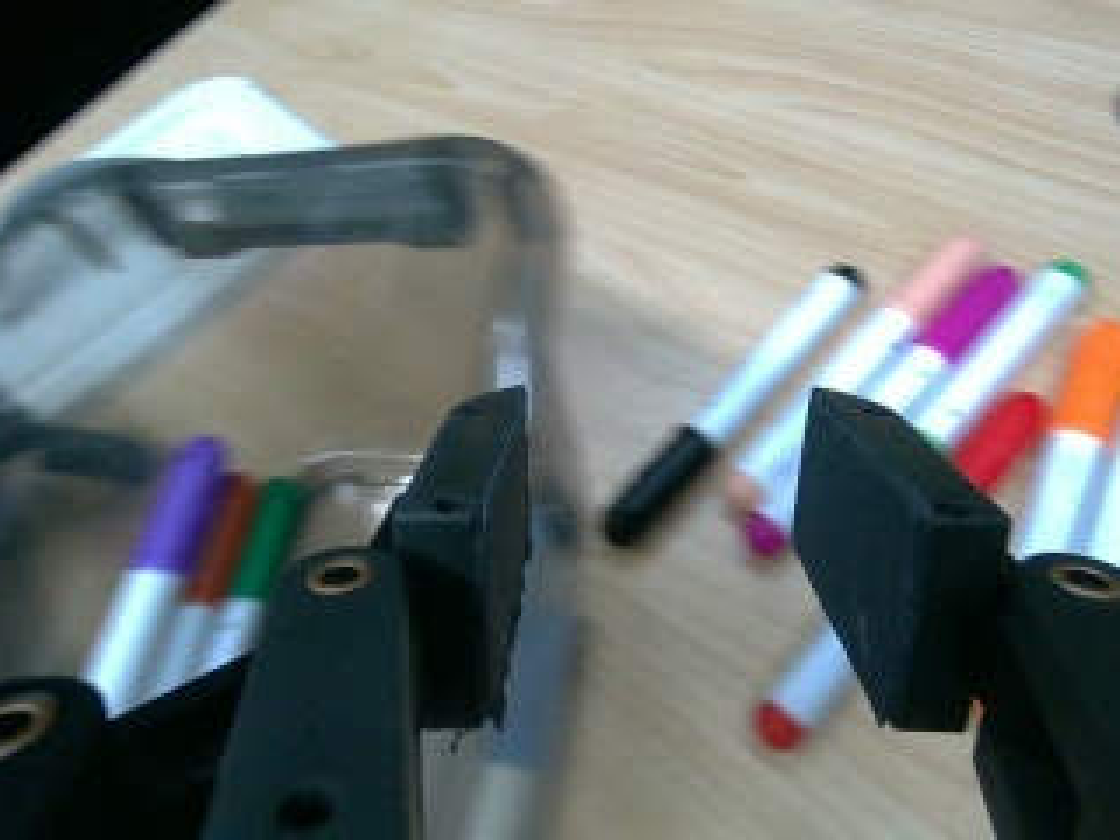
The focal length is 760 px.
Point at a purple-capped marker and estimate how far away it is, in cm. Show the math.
Pixel: (162, 565)
Opposite edges: (130, 563), (183, 583)
Size in the image = sqrt((183 - 130)^2 + (583 - 563)^2) = 57 px
Actual size ≈ 1.6 cm
Depth = focal length * actual size / size in the image = 760 * 1.6 / 57 = 21.3 cm
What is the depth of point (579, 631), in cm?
24.5
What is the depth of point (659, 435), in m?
0.274
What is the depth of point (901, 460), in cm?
8.2
